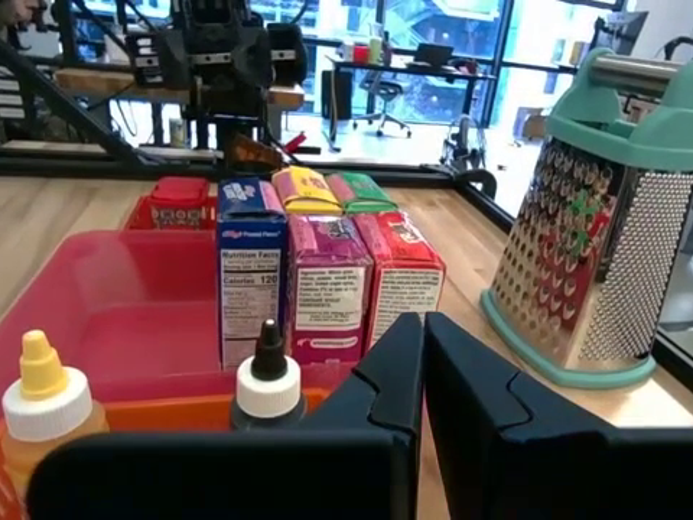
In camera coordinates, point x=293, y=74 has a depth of 534 mm.
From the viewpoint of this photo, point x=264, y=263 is 304 mm away.
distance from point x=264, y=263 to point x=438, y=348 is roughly 228 mm
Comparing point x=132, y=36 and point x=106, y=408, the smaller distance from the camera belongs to point x=106, y=408.
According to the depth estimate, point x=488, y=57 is 3920 mm from the camera.
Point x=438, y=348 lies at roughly 86 mm from the camera.
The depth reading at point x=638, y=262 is 328 mm.
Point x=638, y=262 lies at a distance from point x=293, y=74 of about 402 mm.
